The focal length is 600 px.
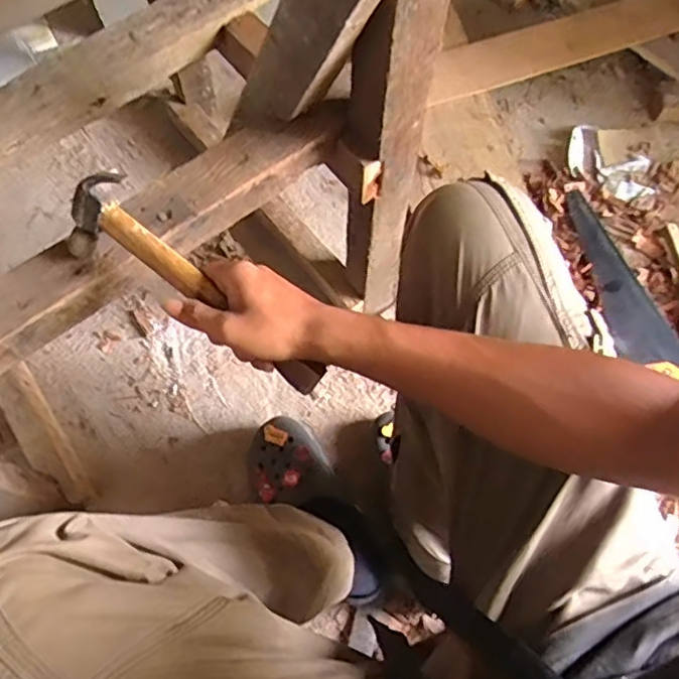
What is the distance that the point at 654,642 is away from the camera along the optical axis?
0.385 metres

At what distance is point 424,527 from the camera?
2.126 feet

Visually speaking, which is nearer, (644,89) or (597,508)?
(597,508)

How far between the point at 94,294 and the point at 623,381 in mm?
429

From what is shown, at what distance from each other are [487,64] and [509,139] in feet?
0.428

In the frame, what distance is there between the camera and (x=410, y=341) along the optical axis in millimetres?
431

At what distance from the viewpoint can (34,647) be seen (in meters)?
0.331

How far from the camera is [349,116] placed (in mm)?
549

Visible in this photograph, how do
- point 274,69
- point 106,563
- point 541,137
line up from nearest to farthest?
point 106,563 → point 274,69 → point 541,137

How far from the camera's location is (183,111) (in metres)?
0.980

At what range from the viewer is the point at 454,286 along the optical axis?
49.3cm

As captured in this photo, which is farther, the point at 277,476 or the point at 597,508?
the point at 277,476

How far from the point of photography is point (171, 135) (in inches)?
40.24

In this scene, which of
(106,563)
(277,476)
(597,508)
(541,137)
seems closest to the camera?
(106,563)

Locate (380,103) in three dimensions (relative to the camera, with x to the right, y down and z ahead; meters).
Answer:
(0.035, -0.201, 0.510)

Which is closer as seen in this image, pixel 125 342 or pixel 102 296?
pixel 102 296

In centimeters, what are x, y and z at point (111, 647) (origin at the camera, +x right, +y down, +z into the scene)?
(-13.4, 18.1, 35.2)

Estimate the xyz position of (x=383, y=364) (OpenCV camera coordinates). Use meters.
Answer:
(0.032, 0.018, 0.434)

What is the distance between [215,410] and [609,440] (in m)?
0.590

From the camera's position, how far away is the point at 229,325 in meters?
0.449

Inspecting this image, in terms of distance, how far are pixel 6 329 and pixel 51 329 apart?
0.036 m

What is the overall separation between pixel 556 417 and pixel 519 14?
996mm

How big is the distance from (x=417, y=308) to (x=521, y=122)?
67.2 centimetres
